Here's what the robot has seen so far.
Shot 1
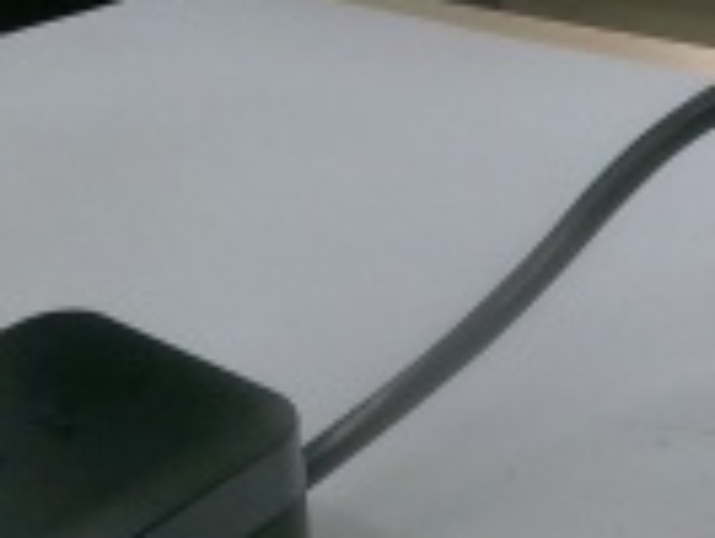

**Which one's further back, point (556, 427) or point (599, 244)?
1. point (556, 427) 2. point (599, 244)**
2.

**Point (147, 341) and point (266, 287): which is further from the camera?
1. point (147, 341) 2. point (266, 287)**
2.

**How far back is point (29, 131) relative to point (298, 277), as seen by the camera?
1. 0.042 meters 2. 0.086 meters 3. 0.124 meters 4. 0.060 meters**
3.

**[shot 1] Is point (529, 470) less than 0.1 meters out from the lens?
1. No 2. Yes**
1.

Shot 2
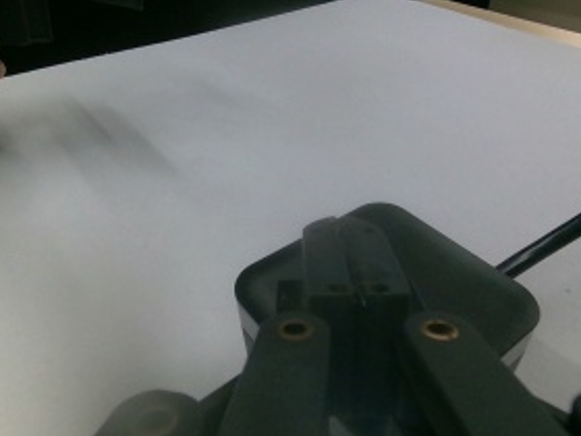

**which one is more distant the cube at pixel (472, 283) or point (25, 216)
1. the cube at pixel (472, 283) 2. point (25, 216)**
2.

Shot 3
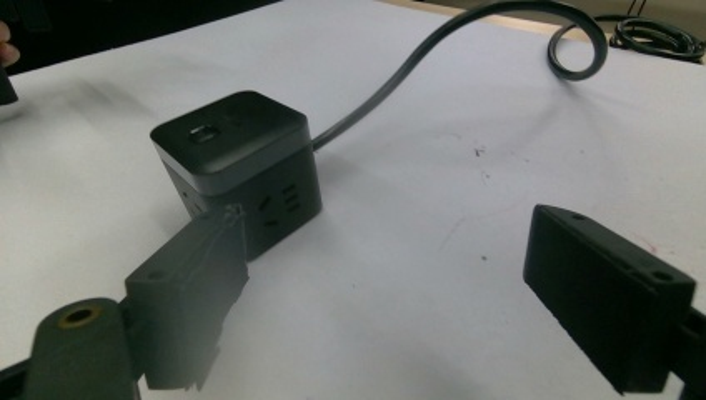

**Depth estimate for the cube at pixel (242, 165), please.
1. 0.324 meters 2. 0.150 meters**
2.

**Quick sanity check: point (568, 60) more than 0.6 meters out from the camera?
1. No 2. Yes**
1.

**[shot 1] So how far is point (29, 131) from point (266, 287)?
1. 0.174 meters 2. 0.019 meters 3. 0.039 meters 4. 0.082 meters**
1.

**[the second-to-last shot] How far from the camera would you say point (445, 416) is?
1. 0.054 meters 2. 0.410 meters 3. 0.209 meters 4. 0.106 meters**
1.

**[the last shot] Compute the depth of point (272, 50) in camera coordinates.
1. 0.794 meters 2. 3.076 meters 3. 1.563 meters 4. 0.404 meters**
4.

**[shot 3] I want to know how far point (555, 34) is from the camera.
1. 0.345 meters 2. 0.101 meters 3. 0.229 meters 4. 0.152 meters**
1.

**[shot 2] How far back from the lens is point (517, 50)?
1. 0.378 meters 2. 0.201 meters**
1.

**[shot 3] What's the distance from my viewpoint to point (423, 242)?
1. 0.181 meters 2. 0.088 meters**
1.

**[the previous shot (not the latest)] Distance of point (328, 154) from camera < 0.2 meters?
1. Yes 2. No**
2.

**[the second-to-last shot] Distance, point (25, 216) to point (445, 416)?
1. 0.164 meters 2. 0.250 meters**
2.

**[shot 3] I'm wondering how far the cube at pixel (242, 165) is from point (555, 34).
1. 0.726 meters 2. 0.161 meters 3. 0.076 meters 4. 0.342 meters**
4.

